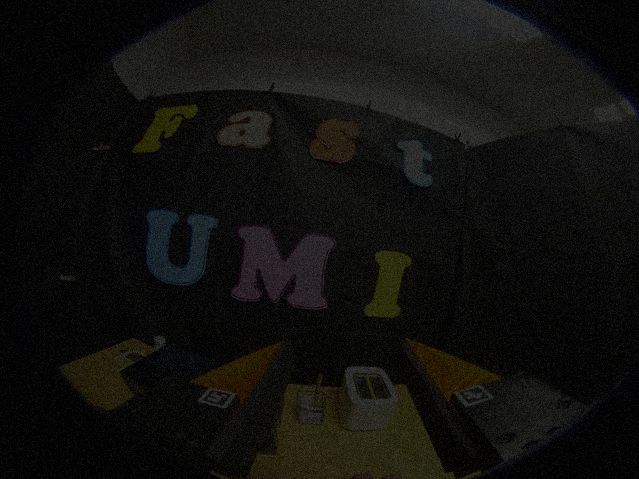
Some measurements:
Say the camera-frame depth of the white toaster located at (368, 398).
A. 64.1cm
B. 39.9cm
B
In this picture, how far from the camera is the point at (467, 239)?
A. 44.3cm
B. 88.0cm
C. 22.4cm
B
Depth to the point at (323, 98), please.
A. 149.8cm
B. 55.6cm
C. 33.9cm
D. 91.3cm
D
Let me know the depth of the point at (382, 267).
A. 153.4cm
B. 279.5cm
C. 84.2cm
C
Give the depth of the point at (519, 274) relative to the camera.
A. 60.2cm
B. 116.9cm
A
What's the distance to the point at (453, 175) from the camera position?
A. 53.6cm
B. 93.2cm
B
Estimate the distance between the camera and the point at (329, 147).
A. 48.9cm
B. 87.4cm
B
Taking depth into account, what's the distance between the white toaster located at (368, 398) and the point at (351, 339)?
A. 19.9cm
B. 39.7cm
B
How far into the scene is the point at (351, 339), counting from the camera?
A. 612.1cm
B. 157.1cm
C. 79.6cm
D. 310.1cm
C
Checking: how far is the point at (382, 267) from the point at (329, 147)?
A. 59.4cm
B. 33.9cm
A
